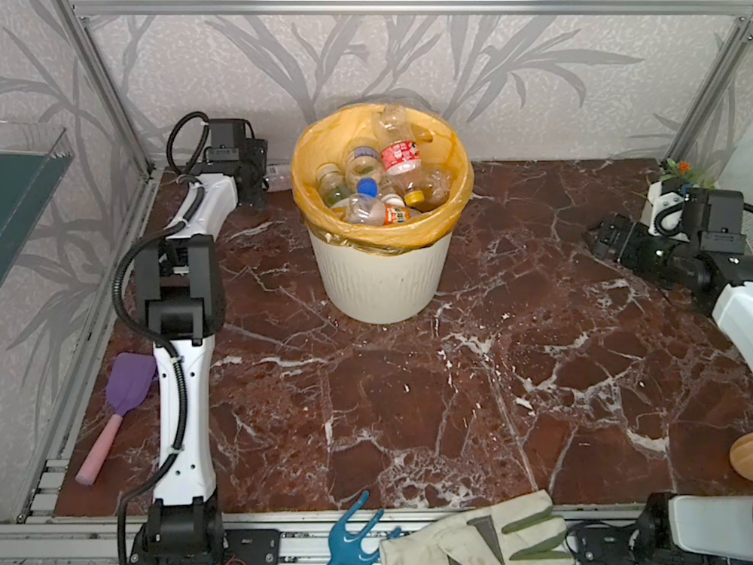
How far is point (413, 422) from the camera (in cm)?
87.3
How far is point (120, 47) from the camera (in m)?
1.040
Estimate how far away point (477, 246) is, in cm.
109.1
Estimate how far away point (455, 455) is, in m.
0.844
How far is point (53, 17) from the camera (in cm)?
94.5
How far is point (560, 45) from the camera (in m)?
1.056
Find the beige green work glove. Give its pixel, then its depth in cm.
(511, 560), 74.1 cm
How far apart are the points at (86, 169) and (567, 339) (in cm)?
94.3
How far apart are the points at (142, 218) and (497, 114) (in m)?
0.780
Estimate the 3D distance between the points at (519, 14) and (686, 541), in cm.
83.4
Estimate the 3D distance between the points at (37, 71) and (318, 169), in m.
0.488
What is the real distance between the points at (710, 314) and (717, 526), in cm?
21.3
